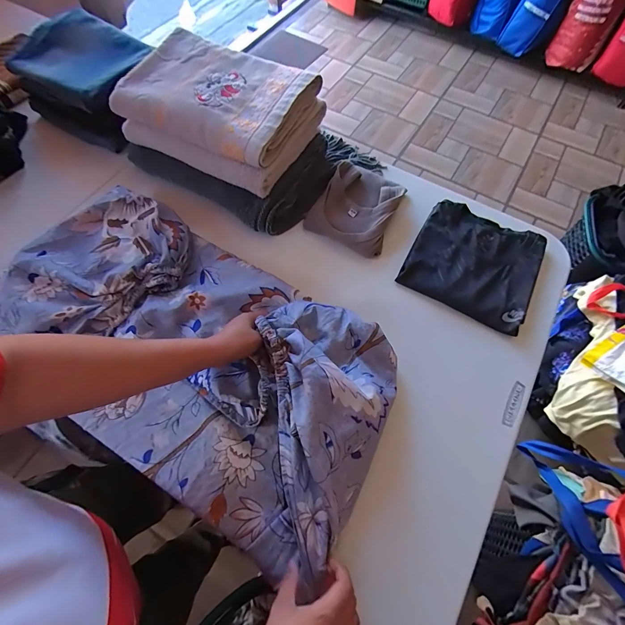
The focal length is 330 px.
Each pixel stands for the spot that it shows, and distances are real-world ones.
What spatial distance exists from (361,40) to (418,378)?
260.4cm

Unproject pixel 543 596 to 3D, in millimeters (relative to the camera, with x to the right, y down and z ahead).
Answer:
(460, 564, 653)

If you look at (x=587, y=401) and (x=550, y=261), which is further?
(x=587, y=401)

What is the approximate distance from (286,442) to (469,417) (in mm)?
306

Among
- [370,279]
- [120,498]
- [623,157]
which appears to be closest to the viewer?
[370,279]

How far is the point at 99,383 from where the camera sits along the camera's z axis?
13.45 inches

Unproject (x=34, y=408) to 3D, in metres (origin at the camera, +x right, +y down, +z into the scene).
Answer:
(-0.261, 0.090, 0.308)

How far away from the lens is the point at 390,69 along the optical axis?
212.3 cm

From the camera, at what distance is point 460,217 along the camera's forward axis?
648 millimetres

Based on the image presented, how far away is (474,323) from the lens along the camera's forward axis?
57.9 centimetres

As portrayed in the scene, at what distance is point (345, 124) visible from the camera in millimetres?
1858

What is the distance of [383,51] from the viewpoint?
7.262ft

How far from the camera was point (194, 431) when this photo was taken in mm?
496

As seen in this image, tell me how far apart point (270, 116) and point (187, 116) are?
0.464ft

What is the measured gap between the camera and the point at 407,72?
2113 millimetres

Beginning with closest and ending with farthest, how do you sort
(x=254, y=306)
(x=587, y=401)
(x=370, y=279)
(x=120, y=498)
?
(x=254, y=306) → (x=370, y=279) → (x=120, y=498) → (x=587, y=401)

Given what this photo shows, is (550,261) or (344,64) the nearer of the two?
(550,261)

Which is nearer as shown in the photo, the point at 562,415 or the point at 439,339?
the point at 439,339

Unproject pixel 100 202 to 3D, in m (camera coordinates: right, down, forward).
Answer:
(-0.402, -0.209, 0.624)

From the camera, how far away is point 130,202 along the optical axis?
62.0cm

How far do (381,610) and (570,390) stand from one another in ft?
2.457

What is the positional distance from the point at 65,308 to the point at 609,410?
1.179 metres

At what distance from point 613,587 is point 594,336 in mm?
569
